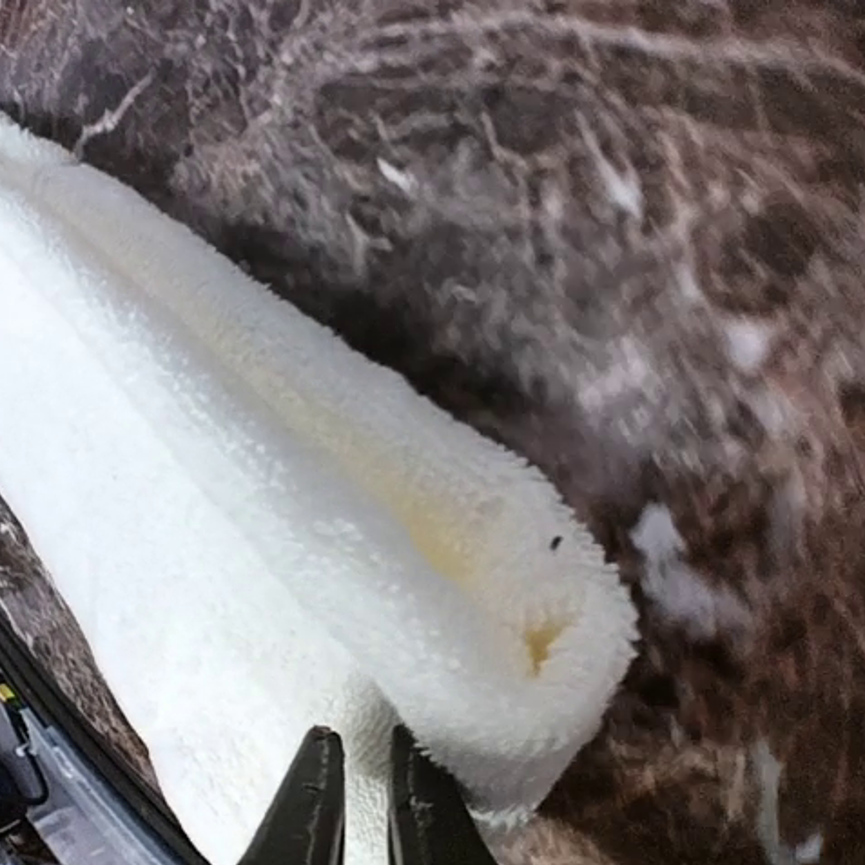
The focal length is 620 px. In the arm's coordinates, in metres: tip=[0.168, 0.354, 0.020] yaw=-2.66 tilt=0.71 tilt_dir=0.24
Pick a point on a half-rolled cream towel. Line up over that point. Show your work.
Half-rolled cream towel: at (281, 548)
Where the gripper would land: (409, 716)
Gap right in the picture ≈ -0.011 m
Gap up in the picture ≈ 0.037 m
Picture right, in the arm's axes = (cos(yaw), sin(yaw)) = (cos(-2.66), sin(-2.66)) = (-0.886, -0.463)
Picture up, in the arm's axes = (-sin(yaw), cos(yaw)) = (0.463, -0.886)
Move = gap right × picture right + gap up × picture up = -0.011 × (-0.886, -0.463) + 0.037 × (0.463, -0.886) = (0.027, -0.028) m
Goal = tip + move = (0.168, 0.354) + (0.027, -0.028) = (0.195, 0.326) m
Distance to move = √(0.027² + (-0.028)²) = 0.039 m
Already lined up (within 0.02 m)? 0.039 ≥ 0.02, so no
